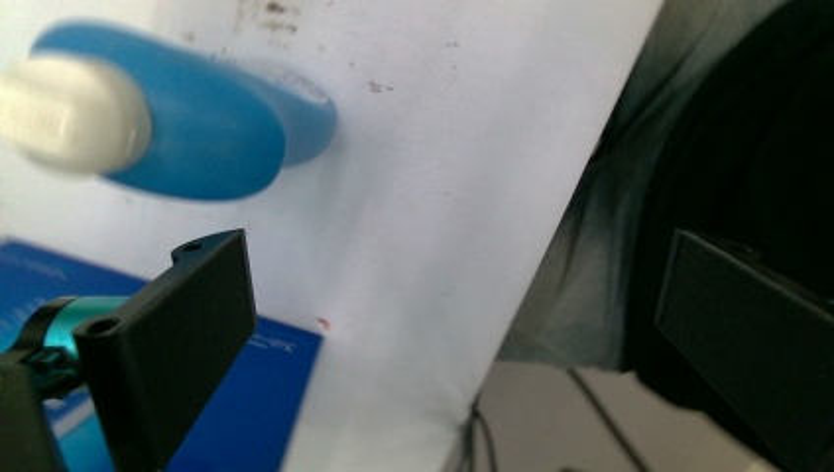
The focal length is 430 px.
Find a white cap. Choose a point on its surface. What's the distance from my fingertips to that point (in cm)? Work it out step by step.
Where the fingertips would meet: pixel (455, 243), depth ≈ 11.2 cm
White cap: pixel (69, 113), depth ≈ 10.8 cm
Forward = object depth - fingertip depth = 10.8 - 11.2 = -0.4 cm
Right of the fingertips ≈ -9.8 cm
Down from the fingertips ≈ -3.3 cm
Straight-line distance = √(forward² + right² + down²) = √((-0.4)² + (-9.8)² + (-3.3)²) = 10.3 cm
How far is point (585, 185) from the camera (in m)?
0.45
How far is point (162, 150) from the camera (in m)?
0.13
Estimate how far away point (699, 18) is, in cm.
36.7
